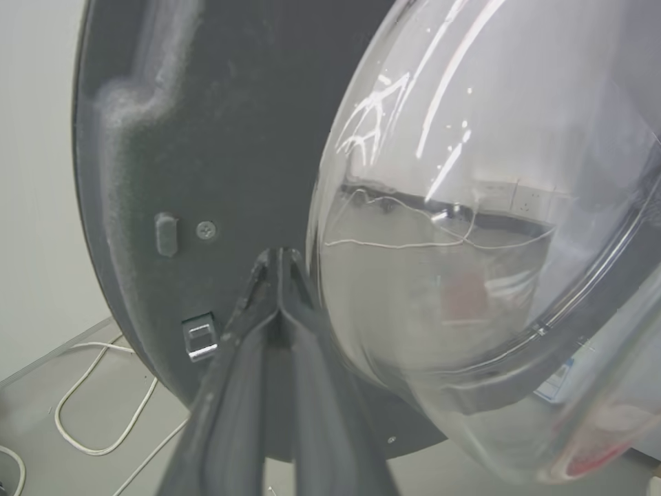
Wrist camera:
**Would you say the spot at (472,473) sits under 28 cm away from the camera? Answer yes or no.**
no

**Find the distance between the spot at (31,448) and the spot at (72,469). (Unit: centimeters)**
The distance is about 15.1 cm.

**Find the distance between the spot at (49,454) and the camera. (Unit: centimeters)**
Roughly 69.0 cm.

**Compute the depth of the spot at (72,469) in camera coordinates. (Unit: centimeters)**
About 66.3 cm.

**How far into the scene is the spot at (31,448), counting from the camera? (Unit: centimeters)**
Depth: 70.0 cm.

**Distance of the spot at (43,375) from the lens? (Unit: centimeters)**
Somewhere near 84.1 cm.

